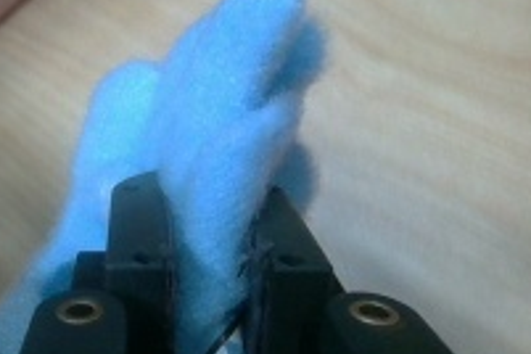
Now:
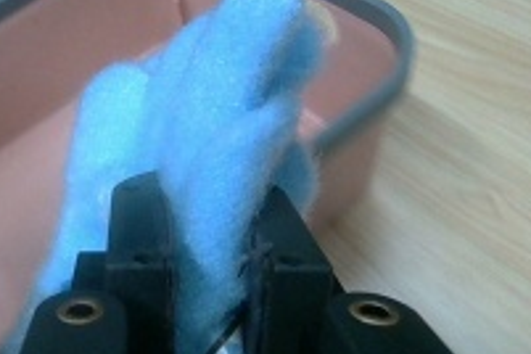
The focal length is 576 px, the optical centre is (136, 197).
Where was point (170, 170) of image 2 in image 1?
moved
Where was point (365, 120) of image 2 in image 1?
out of view
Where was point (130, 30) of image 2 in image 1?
out of view
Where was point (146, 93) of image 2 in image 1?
moved
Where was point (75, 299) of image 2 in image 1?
on the gripper
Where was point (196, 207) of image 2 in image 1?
moved
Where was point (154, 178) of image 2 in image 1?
moved
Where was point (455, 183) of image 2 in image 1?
out of view
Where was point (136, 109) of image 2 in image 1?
moved
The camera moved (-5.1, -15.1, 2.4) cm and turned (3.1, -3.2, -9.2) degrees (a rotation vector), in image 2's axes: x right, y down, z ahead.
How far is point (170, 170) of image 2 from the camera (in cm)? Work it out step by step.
In image 1: it moved, so can't triangulate
Depth ≈ 9.5 cm
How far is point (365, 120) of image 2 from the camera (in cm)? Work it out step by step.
In image 1: out of view, so can't triangulate
Depth ≈ 21.9 cm
